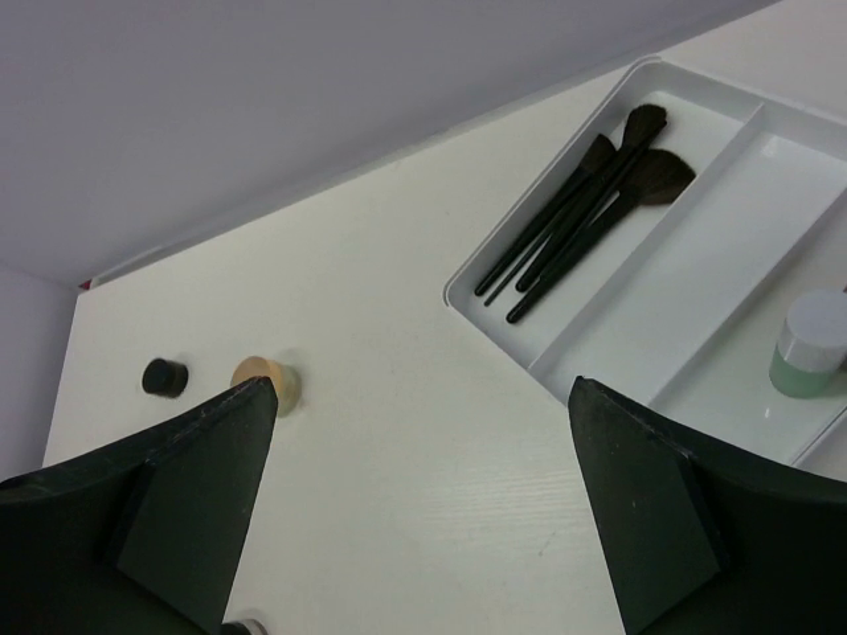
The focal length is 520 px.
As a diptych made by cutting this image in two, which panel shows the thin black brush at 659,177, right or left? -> right
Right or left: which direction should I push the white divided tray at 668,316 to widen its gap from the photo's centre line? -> right
